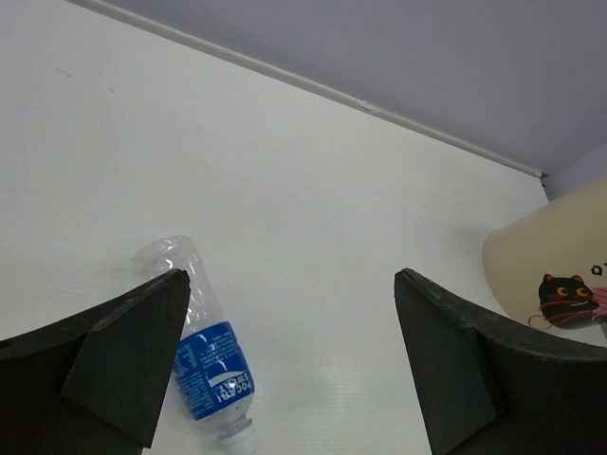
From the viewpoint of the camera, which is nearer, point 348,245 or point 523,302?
point 348,245

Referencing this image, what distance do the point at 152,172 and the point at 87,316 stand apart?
1.237 feet

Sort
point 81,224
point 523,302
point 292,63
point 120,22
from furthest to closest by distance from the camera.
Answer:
point 292,63
point 523,302
point 120,22
point 81,224

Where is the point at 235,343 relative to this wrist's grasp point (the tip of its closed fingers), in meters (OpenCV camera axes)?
(-0.060, 0.087, 0.198)

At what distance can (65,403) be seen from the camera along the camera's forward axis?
0.241ft

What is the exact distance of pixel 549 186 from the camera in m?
0.926

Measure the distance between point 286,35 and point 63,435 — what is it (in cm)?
64.2

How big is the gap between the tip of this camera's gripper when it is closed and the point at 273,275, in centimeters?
30.5

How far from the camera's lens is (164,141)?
464 millimetres

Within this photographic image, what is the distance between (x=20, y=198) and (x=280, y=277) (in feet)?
0.920

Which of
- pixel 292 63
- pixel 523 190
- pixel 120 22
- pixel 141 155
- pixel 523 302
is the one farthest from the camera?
pixel 523 190

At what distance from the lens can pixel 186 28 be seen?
583mm

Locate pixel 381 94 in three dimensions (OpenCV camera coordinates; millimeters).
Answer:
(145, -267, 711)

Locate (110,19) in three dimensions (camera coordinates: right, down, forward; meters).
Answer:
(-0.272, -0.297, 0.510)

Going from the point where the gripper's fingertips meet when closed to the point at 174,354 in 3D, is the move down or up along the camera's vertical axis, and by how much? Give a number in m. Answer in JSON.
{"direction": "down", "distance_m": 0.028}

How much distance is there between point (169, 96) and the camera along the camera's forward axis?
499 mm

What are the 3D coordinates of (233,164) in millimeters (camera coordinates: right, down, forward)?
(-97, -92, 498)

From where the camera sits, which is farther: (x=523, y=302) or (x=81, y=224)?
(x=523, y=302)

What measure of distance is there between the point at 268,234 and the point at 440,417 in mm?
384

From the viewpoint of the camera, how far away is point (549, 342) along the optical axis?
0.074 m

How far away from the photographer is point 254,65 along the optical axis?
62.2 centimetres

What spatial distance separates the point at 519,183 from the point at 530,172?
8.5 cm

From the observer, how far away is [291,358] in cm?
41.4

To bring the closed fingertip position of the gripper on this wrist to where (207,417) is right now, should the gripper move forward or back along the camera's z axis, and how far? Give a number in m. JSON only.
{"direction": "forward", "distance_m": 0.164}

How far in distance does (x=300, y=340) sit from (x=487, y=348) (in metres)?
0.369

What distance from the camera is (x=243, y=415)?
332 millimetres
